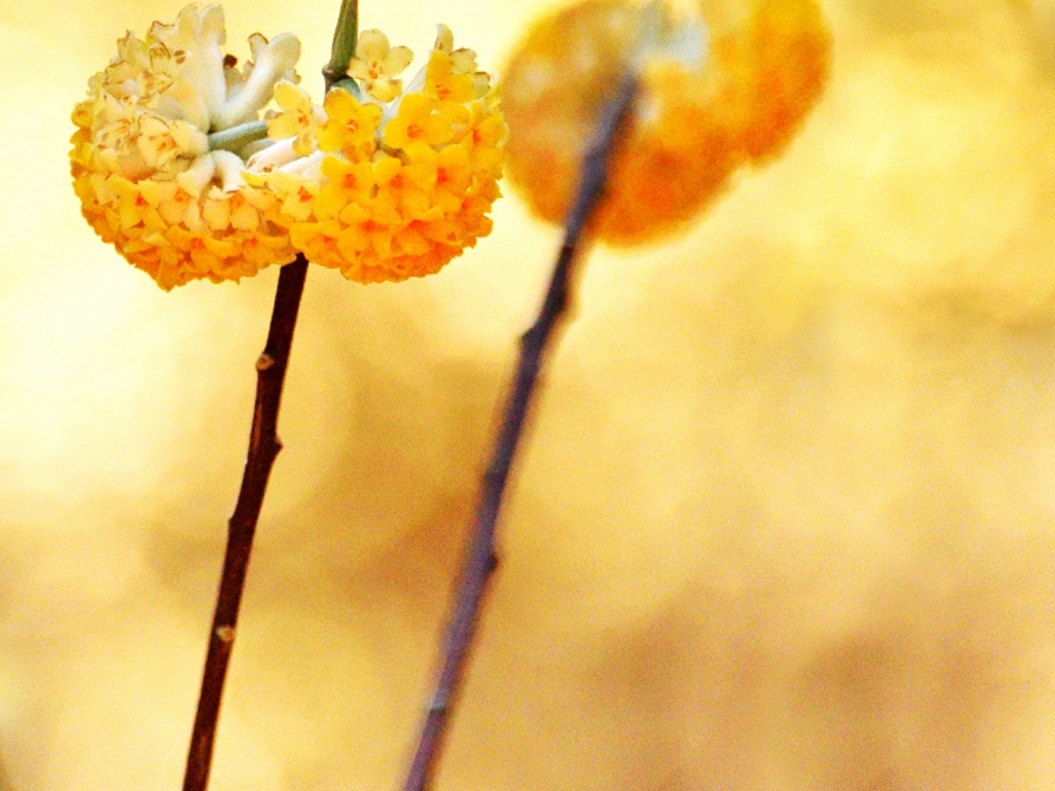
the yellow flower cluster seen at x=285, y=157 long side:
60 millimetres
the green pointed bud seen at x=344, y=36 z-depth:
304 millimetres
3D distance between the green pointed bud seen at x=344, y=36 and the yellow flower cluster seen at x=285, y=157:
19 millimetres
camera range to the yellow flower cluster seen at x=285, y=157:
310 millimetres
